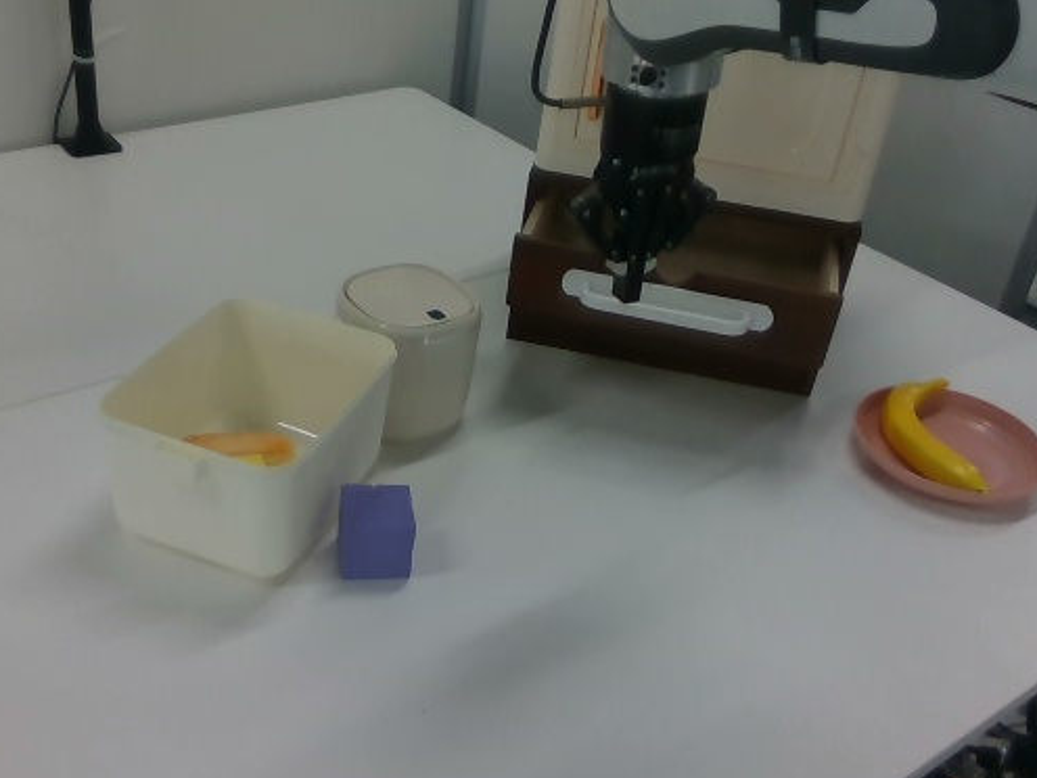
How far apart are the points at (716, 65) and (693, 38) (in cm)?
15.8
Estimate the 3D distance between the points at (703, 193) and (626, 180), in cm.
7.6
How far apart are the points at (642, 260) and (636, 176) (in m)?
0.077
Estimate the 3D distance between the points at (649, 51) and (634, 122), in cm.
14.0
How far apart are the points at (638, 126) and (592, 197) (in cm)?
6.7
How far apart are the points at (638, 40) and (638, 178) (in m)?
0.192
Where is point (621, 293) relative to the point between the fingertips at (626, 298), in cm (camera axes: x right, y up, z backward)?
-0.5, 0.2, 1.3
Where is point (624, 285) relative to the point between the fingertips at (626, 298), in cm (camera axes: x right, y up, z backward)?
-0.4, 0.9, 1.7
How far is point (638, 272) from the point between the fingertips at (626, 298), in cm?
3.0
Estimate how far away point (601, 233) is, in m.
0.969
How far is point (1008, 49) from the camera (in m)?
0.636
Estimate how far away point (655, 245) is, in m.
0.996
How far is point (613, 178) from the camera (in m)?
0.949
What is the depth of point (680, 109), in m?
0.908
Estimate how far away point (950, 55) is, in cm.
64.7
